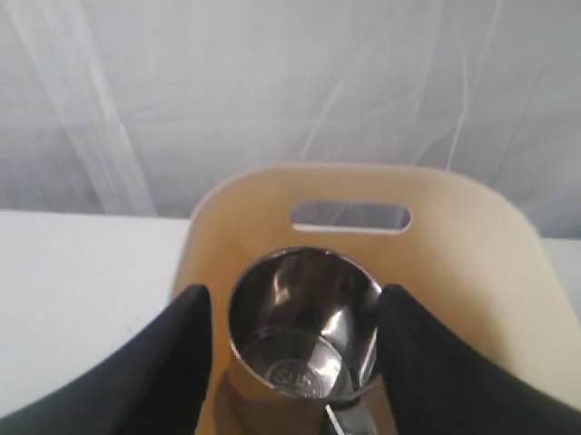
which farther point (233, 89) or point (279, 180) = Point (233, 89).
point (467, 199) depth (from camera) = 25.8 centimeters.
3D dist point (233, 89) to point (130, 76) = 8.9 centimeters.
